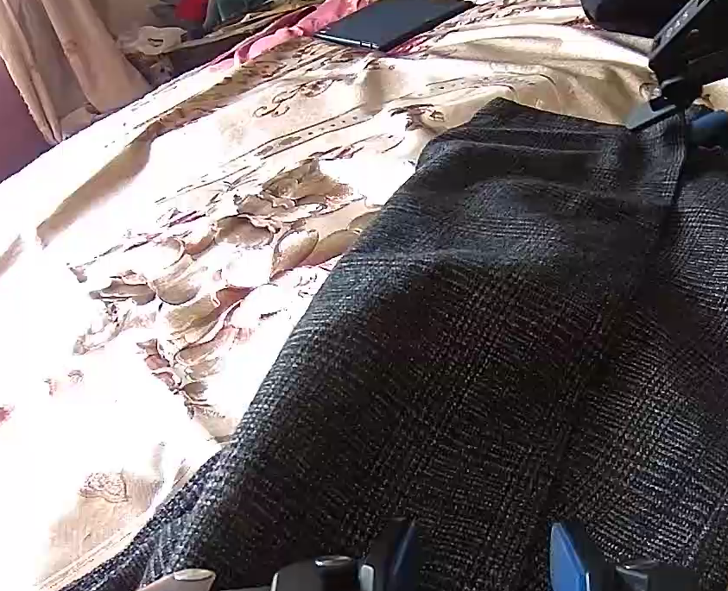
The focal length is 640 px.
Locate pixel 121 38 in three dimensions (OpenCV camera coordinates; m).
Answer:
(-0.793, -0.824, 1.835)

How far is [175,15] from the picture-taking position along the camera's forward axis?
182.8 centimetres

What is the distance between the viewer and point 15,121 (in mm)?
1723

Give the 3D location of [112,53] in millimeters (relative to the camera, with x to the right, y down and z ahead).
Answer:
(-792, -753, 1781)

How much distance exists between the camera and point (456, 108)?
0.44 meters

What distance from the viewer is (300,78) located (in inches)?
28.84

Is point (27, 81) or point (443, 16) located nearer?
point (443, 16)

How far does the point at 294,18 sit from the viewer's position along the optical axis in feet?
4.25

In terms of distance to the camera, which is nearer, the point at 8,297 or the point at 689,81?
the point at 689,81

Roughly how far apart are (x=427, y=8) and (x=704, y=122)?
2.167 feet

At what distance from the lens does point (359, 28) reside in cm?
90.3

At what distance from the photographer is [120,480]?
0.804 ft

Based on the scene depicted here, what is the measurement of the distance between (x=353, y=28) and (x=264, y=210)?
609 millimetres

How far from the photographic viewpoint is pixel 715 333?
0.21 metres

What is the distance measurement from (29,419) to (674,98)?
38.3 cm

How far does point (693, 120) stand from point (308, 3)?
53.53 inches

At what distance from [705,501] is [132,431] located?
0.23 meters

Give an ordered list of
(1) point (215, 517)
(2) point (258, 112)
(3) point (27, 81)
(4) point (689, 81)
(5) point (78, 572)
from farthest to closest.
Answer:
(3) point (27, 81) → (2) point (258, 112) → (4) point (689, 81) → (5) point (78, 572) → (1) point (215, 517)

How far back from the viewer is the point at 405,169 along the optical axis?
1.251 ft

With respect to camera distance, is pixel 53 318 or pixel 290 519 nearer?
pixel 290 519

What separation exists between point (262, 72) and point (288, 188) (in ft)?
1.51

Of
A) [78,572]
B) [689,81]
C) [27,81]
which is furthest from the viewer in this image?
[27,81]

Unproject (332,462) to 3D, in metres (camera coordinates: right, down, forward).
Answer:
(-0.010, 0.046, 0.176)
